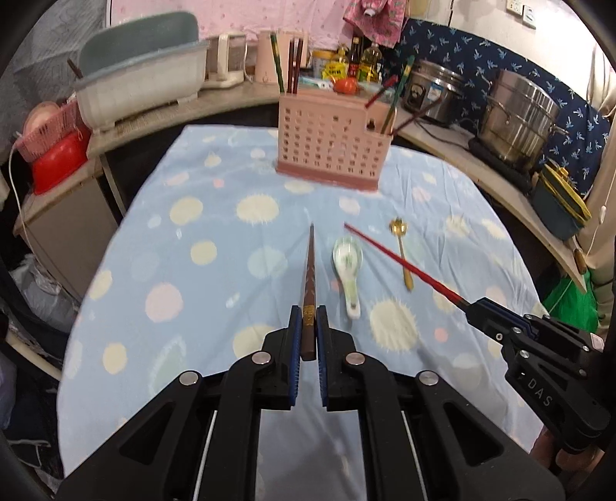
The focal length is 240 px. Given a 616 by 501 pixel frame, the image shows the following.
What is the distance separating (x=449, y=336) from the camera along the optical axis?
0.756 feet

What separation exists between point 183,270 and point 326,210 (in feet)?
0.702

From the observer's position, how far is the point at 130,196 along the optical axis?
53.6cm

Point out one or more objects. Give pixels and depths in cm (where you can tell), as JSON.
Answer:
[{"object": "ceramic spoon", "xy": [348, 270], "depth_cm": 27.7}, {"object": "brown chopstick", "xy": [309, 270]}, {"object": "pink holder", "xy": [331, 146], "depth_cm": 34.9}]

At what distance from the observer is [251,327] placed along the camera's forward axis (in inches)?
8.60

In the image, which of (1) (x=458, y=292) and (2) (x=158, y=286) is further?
(1) (x=458, y=292)

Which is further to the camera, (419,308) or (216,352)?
(419,308)

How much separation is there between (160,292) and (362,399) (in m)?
0.242

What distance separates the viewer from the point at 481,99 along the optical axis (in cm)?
72.0

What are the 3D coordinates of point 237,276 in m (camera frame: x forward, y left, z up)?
(0.256, 0.079, -0.029)

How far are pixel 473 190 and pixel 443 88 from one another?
21.46 inches

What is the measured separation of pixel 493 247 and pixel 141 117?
34.26 inches

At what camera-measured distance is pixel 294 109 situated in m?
0.315

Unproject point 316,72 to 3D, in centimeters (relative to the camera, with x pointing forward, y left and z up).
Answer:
(86.9, -3.8, 81.7)

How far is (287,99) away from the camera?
0.305m

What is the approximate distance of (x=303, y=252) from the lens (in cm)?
29.1

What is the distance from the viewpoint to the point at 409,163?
472 millimetres
